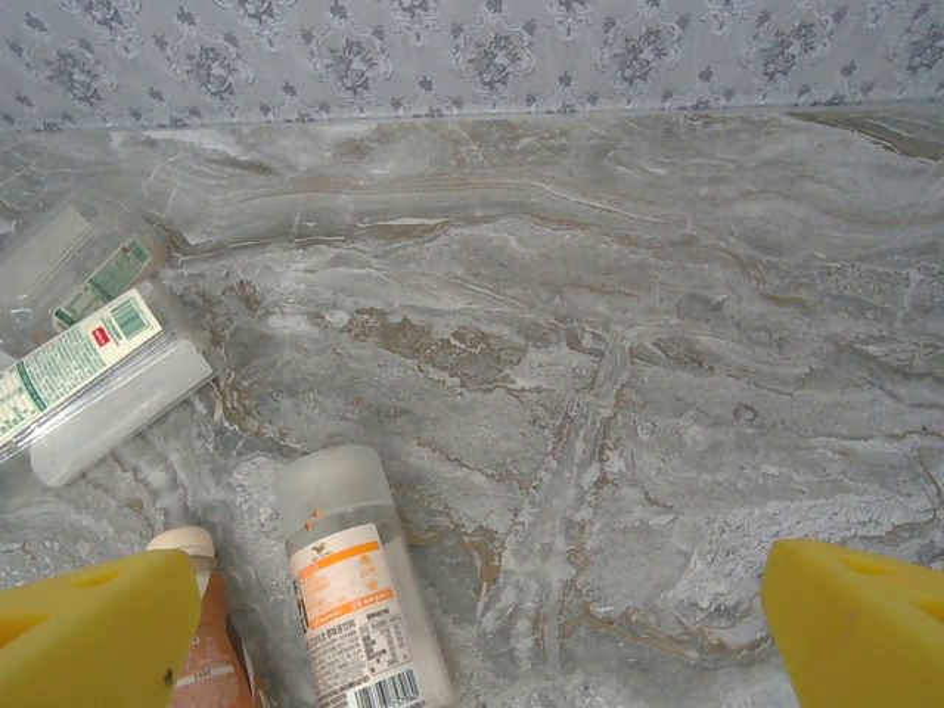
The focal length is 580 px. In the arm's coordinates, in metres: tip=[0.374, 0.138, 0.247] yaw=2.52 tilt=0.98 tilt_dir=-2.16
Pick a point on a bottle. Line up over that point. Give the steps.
Bottle: pixel (375, 655)
Spot straight below the gripper: (506, 655)
Gap right in the image: about -0.054 m
Gap up in the image: about -0.002 m
Image right, in the arm's axes = (cos(yaw), sin(yaw)) = (cos(2.52), sin(2.52)) = (-0.813, 0.582)
Image up, in the arm's axes = (-sin(yaw), cos(yaw)) = (-0.582, -0.813)
Move = gap right * image right + gap up * image up = -0.054 * (-0.813, 0.582) + (-0.002) * (-0.582, -0.813) = (0.045, -0.030) m
Target = tip + move = (0.374, 0.138) + (0.045, -0.030) = (0.419, 0.108) m
Length of the move = sqrt(0.045^2 + (-0.030)^2) = 0.054 m
Lined up before moving (within 0.02 m)? 0.054 >= 0.02, so no
